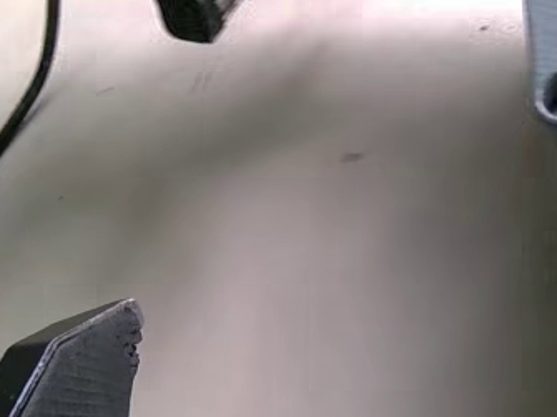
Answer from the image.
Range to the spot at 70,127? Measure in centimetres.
Close to 26.0 centimetres.
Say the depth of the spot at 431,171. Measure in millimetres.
The camera is 158 millimetres from the spot at 431,171.
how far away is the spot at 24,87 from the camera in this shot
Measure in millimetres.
Looks like 296 millimetres.
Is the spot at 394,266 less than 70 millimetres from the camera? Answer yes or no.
No.
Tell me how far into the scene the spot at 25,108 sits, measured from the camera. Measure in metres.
The spot at 25,108 sits about 0.284 metres away.
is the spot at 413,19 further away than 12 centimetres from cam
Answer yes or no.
Yes.
